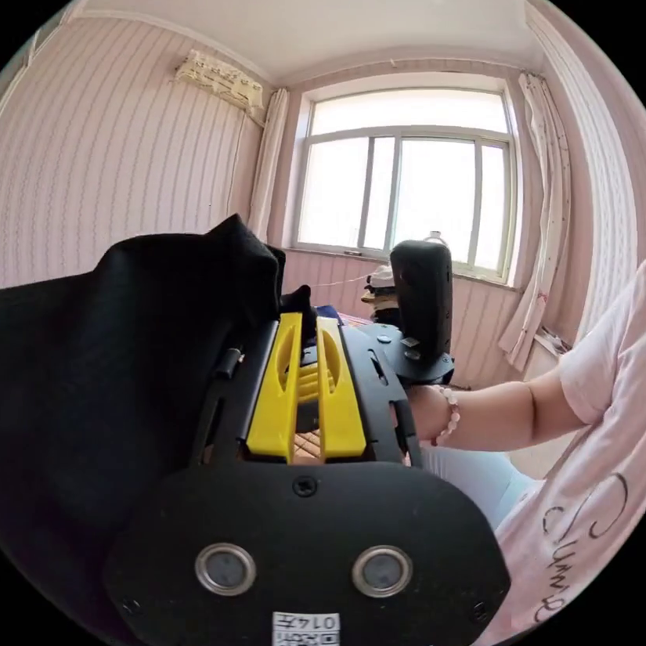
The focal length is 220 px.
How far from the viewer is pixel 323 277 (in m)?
2.368

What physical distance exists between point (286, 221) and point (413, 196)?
4.918 ft

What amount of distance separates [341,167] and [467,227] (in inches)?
61.82

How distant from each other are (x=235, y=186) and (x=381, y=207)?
5.743 feet

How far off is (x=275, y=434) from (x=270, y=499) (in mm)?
23

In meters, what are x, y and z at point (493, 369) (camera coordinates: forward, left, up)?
(1.652, -1.566, -0.442)

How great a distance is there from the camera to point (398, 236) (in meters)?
2.091

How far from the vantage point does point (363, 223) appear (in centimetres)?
223.2

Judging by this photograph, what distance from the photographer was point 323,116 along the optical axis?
214.3cm

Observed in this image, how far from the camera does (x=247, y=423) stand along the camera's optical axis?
0.066m

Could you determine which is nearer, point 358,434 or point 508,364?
point 358,434

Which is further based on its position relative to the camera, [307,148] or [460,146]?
[307,148]

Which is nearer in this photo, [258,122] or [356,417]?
[356,417]

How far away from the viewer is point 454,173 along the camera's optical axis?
5.426 ft

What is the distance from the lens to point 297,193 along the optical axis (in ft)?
8.188

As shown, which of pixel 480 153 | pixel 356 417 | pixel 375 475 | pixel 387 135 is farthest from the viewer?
pixel 387 135

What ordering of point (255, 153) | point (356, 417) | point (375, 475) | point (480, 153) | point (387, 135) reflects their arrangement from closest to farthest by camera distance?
point (375, 475) < point (356, 417) < point (480, 153) < point (387, 135) < point (255, 153)

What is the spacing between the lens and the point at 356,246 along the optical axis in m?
2.340

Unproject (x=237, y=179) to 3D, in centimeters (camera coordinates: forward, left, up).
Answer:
(222.0, 103.3, 174.7)

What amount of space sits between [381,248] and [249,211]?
172.3 centimetres

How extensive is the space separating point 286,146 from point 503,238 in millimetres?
2693

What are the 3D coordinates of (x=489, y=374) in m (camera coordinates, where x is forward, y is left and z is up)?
(1.681, -1.536, -0.488)

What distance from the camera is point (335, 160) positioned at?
2.227 meters
